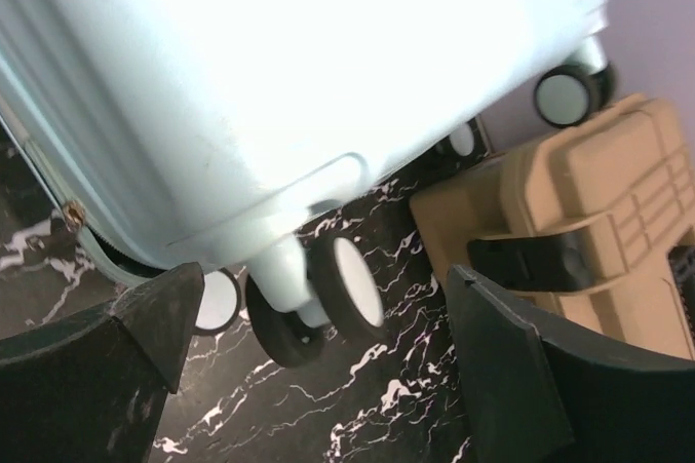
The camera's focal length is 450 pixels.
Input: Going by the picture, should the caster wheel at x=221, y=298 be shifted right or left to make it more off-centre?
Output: Left.
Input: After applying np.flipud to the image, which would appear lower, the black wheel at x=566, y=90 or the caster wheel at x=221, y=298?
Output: The black wheel.
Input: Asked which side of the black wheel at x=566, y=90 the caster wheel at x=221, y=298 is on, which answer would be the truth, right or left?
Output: Left.
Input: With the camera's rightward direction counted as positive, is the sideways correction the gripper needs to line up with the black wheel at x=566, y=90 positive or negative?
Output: Positive.
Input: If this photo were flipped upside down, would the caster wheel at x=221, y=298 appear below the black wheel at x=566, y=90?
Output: No.
